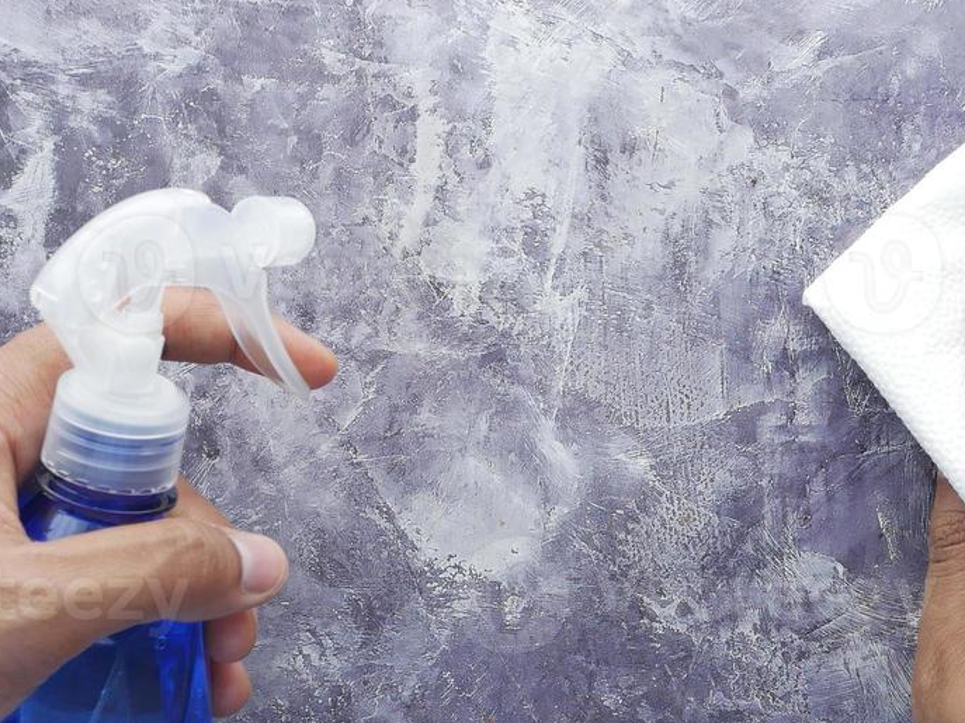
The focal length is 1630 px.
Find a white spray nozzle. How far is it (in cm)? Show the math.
Location: (128, 322)
Edge pixels: (59, 473), (256, 197)
Size in the image = √((256 - 59)² + (473 - 197)²) = 339 px
True size ≈ 7.4 cm
Distance from the camera = focal length · true size / size in the image = 1630 · 7.4 / 339 = 35.6 cm
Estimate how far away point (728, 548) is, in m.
0.52
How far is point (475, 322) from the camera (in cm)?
52.3
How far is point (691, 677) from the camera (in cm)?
52.4
